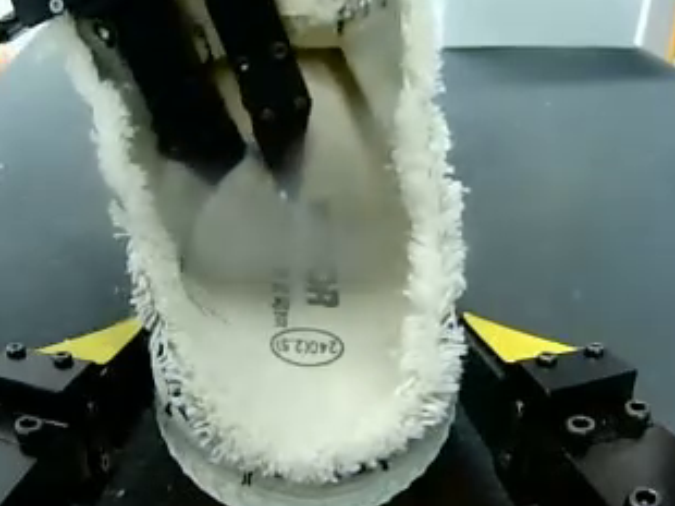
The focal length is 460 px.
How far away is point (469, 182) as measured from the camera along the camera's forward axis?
0.205 m

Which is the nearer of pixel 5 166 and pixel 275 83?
pixel 275 83

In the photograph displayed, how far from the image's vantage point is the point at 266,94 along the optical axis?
5.31 inches

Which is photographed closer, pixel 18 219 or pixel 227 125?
pixel 227 125

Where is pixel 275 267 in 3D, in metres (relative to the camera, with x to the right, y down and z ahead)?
(-0.017, 0.004, 0.128)

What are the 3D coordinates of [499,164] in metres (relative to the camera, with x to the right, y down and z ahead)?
(0.082, -0.042, 0.218)

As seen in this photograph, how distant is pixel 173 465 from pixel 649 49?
92.22 inches

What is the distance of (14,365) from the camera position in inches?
2.77

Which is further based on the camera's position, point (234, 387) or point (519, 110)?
point (519, 110)

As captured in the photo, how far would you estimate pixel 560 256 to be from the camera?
17.0 centimetres

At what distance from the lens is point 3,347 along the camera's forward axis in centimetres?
12.0

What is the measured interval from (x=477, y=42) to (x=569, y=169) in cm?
19.3

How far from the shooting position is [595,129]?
0.254 m

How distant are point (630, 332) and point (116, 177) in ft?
0.563

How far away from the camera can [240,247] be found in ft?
0.432

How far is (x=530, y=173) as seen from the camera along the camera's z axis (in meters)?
0.213

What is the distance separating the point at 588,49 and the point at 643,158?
0.760ft
